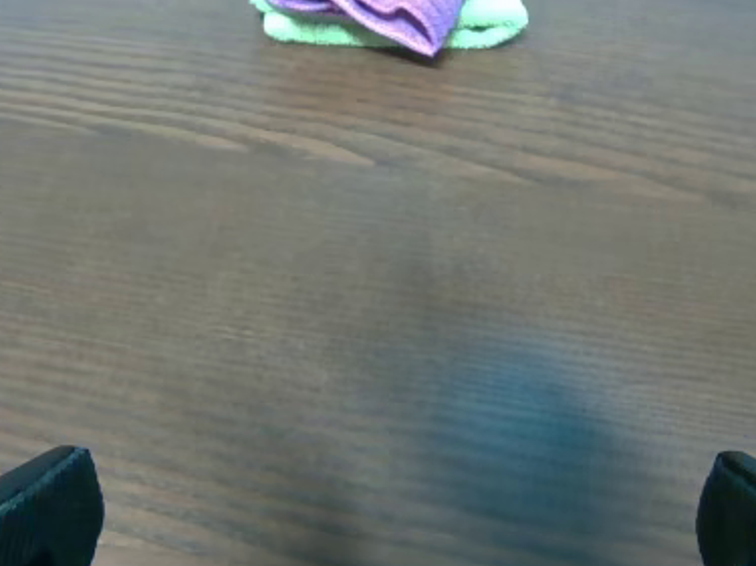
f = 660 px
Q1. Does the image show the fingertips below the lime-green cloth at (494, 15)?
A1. yes

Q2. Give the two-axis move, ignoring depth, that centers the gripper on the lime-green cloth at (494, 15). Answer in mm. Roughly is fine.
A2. 56 right, then 30 up

